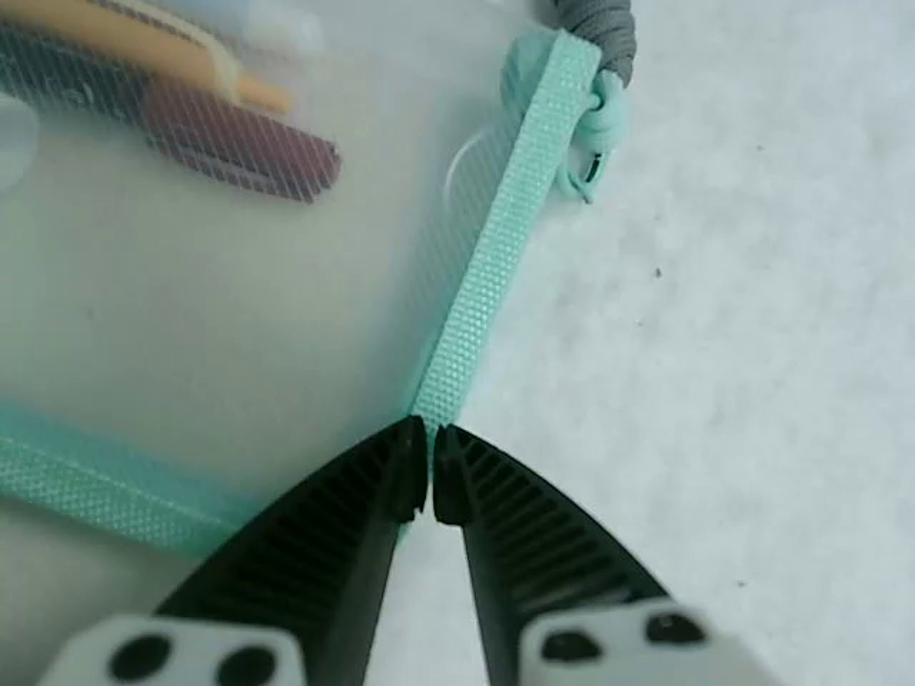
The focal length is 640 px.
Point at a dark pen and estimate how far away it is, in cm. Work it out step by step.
Position in the image: (230, 143)
Edges: (150, 145), (175, 82)
Size in pixels = sqrt((175 - 150)**2 + (145 - 82)**2) = 68 px
Actual size ~ 1.5 cm
Depth = focal length * actual size / size in pixels = 640 * 1.5 / 68 = 14.1 cm
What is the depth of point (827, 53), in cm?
19.0
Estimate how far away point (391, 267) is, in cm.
15.3
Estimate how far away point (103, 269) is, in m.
0.14
